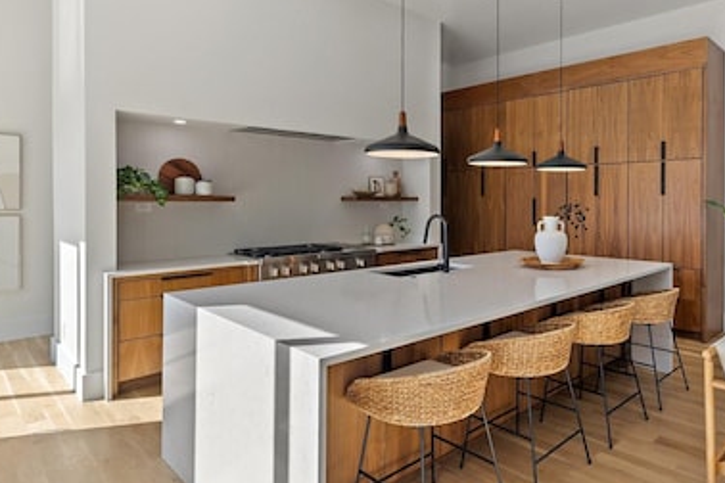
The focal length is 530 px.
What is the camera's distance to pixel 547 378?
3.42m

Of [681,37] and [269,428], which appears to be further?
[681,37]

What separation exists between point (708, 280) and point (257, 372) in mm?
4183

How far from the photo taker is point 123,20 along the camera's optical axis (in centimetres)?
385

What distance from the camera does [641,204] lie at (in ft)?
15.3

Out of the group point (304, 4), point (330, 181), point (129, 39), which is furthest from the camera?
point (330, 181)

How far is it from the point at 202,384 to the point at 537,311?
1924 mm

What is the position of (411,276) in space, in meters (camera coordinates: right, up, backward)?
(0.32, -0.21, -3.25)

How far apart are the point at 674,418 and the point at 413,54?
4.15m

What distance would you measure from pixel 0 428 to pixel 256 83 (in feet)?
9.06

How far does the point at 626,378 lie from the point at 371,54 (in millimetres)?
3702

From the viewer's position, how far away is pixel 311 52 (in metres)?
4.76

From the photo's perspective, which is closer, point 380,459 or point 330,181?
point 380,459

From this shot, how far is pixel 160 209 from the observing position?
4763 mm

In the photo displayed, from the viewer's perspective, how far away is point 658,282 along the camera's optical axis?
3.59 m

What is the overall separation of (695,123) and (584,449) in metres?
3.19

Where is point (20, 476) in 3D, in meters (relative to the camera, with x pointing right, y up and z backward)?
(-1.55, -1.08, -2.92)

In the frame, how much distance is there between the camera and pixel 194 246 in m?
4.97

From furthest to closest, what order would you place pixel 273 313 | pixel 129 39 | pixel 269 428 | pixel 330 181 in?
pixel 330 181, pixel 129 39, pixel 273 313, pixel 269 428

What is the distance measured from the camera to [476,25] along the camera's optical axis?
18.7 feet

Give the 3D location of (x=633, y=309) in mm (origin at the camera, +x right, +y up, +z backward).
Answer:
(1529, -388, -2788)

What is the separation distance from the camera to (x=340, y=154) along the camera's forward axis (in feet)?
18.8

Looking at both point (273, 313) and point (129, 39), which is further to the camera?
point (129, 39)
